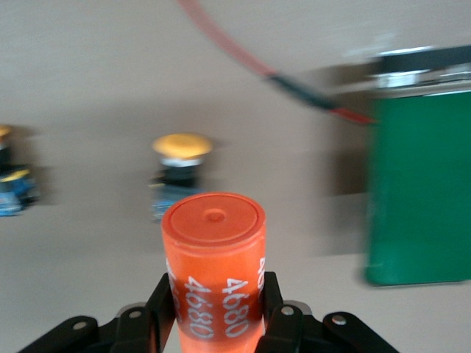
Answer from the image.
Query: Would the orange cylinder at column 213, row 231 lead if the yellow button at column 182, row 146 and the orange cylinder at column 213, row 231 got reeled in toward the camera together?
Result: yes
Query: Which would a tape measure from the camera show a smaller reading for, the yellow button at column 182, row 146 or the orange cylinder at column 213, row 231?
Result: the orange cylinder
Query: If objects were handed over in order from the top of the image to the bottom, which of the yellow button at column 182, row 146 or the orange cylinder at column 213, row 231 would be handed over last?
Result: the orange cylinder
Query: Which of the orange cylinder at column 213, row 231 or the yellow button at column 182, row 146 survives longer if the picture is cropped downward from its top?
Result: the orange cylinder
